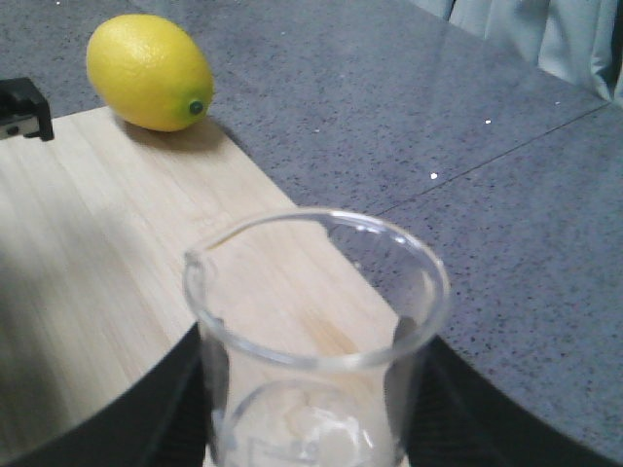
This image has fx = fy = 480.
Width across the lemon, please. Report lengths in cm. Round it. Leave out the unit.
8
